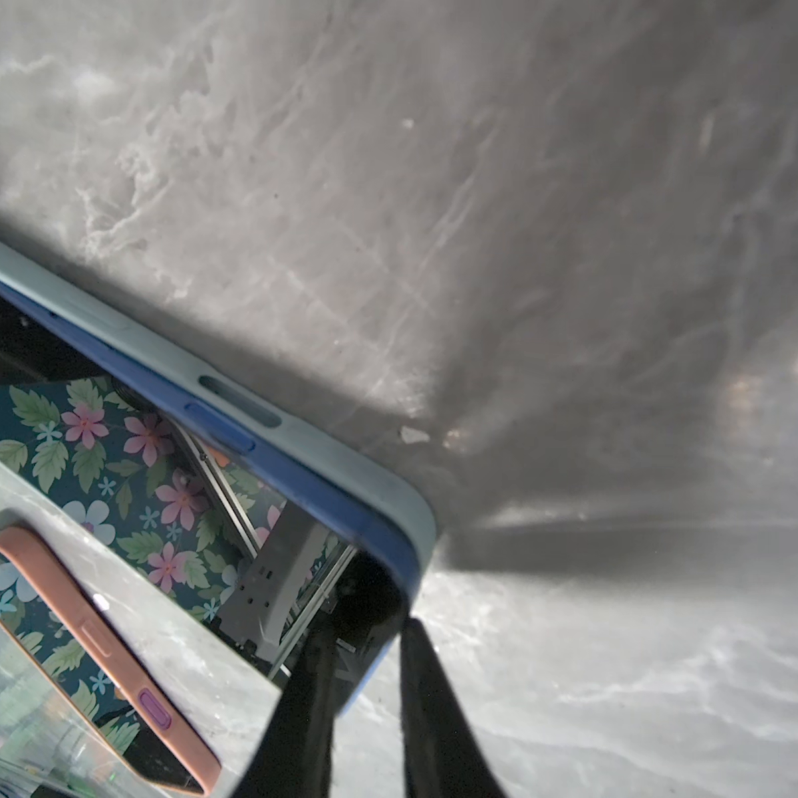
<question>Say the move that gets the fingers lined up with the light-blue phone case at [177, 367]. Answer in a sentence.</question>
<answer>4.1 centimetres left and 4.5 centimetres up should do it.</answer>
<question>How far is the light-blue phone case at [177, 367] in front of your fingers, counting only the direction they point? Tell me briefly.</question>
<answer>3.3 centimetres from the fingertips.</answer>
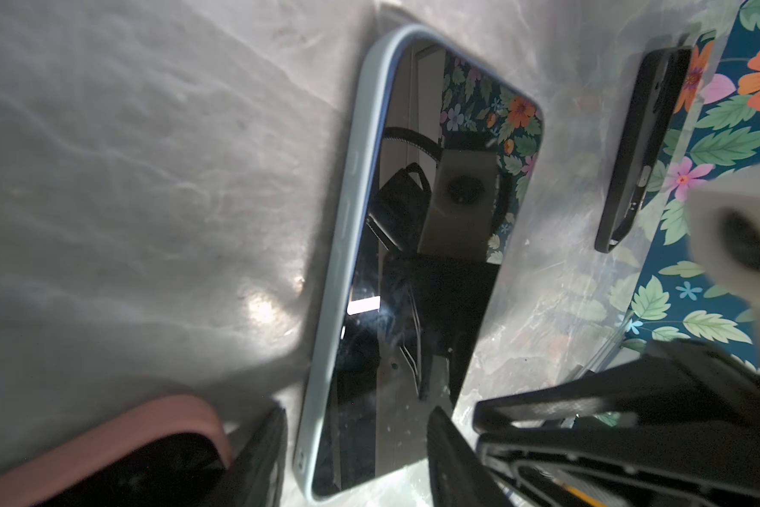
<question>Say the move that gets the fingers lined up with the light blue case at [342, 223]. Answer in a sentence.</question>
<answer>0.4 centimetres left and 5.9 centimetres up should do it.</answer>
<question>How far is the phone at [409, 290] in front of your fingers, counting only the direction they point? Tell me briefly.</question>
<answer>2.3 centimetres from the fingertips.</answer>
